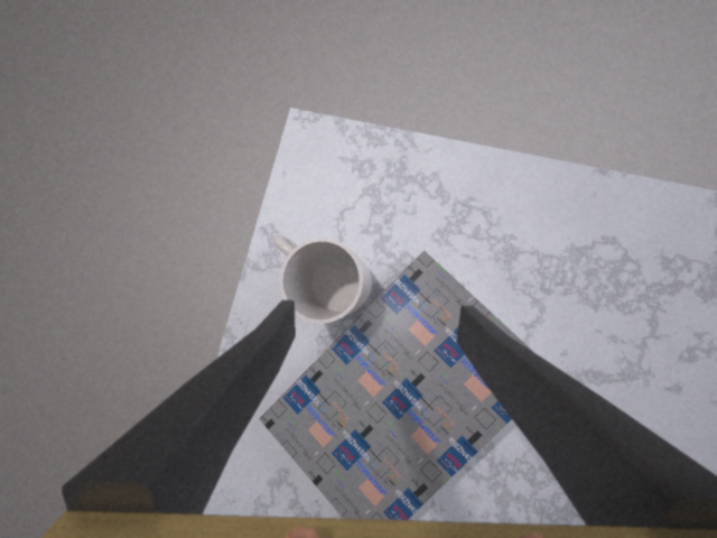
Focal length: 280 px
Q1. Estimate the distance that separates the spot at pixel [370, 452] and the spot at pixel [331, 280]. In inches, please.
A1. 7.1

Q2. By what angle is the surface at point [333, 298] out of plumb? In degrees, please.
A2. 90

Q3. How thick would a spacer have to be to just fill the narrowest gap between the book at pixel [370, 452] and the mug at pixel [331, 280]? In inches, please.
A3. 0.3

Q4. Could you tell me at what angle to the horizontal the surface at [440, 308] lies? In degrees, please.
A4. 0

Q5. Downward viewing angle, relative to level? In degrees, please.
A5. 81

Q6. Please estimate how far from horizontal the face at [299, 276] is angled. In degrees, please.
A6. 90

